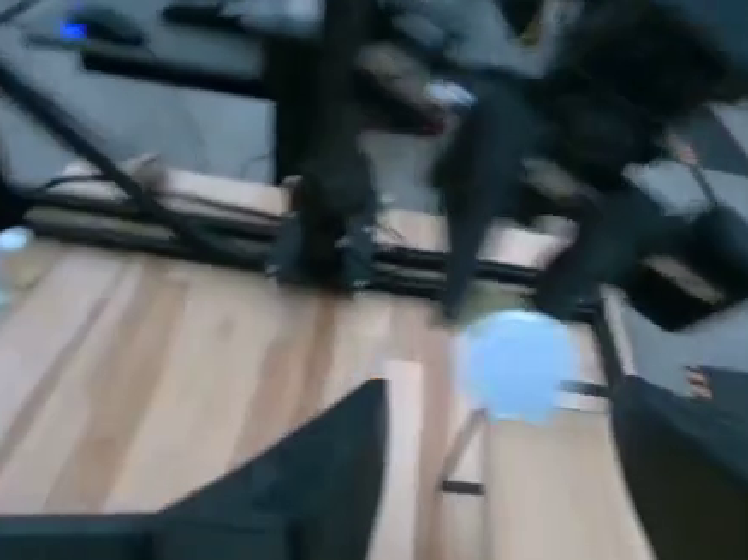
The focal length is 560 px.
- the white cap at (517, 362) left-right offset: 0.006 meters to the right
